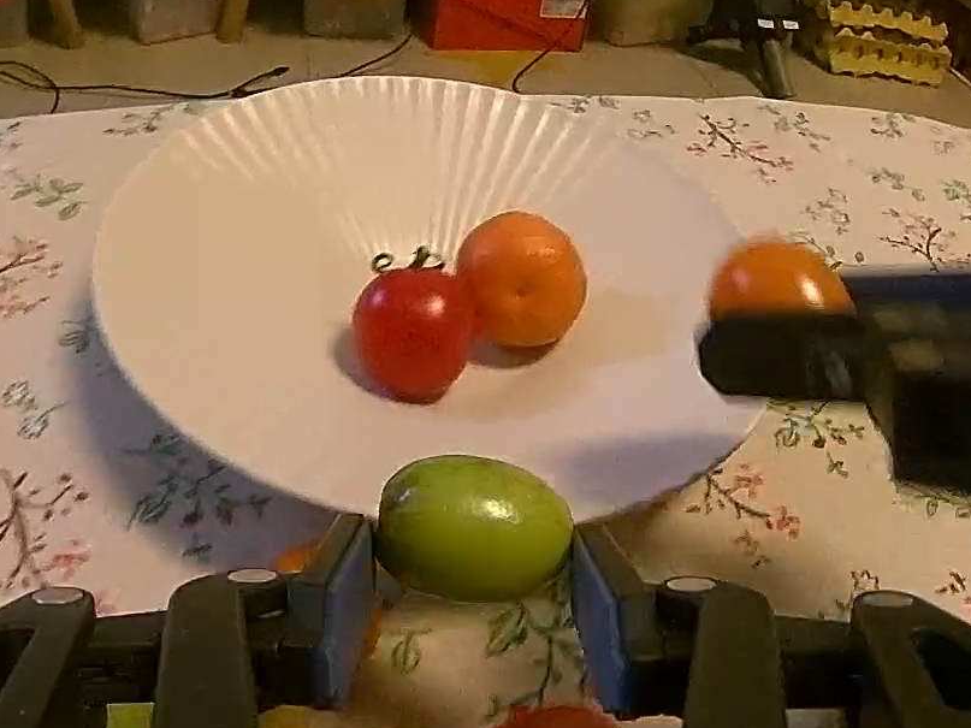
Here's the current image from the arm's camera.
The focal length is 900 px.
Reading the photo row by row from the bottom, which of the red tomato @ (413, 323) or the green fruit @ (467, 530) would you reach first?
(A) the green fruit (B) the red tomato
A
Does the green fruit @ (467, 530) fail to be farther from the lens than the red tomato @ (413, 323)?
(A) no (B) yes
B
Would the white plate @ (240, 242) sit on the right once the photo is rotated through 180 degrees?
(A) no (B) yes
B
